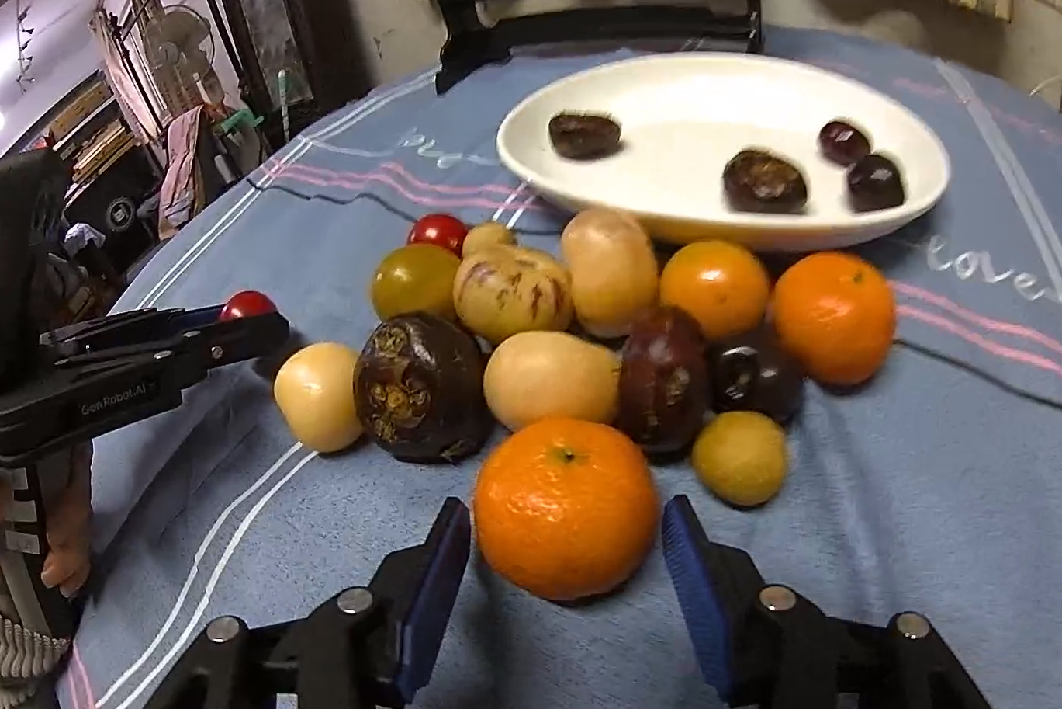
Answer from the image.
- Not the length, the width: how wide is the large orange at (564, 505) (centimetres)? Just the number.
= 4.3
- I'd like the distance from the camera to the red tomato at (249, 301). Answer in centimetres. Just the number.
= 18.2
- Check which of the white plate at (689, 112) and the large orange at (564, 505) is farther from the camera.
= white plate
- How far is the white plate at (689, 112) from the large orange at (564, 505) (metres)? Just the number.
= 0.294
